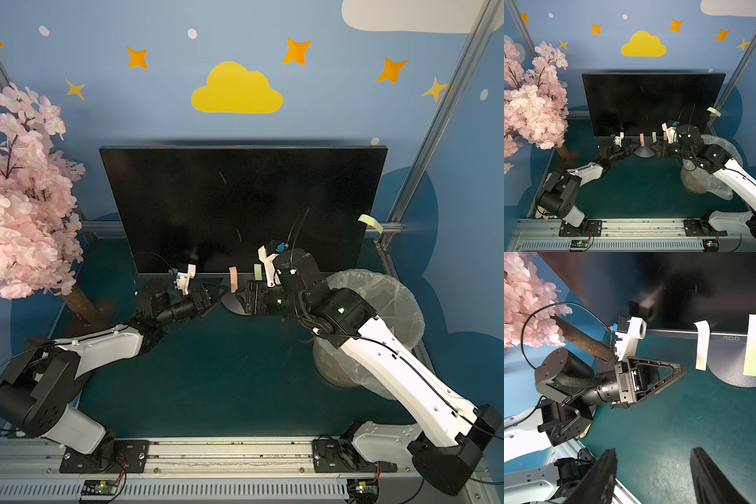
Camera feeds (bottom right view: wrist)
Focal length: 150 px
Where is the pale pink sticky note at (702, 347) left-right relative to the gripper fingers, and how far? A rough figure will do.

Roughly 8cm right for the pale pink sticky note at (702, 347).

Estimate how much forward motion is left before the fingertips draw level with the pale pink sticky note at (702, 347). A rough figure will do.

That'd be 17cm.

In the wrist cam, what up/down offset separates the end effector's pointing axis from the pale pink sticky note at (702, 347)? A rough figure will do.

Estimate: 2cm up.

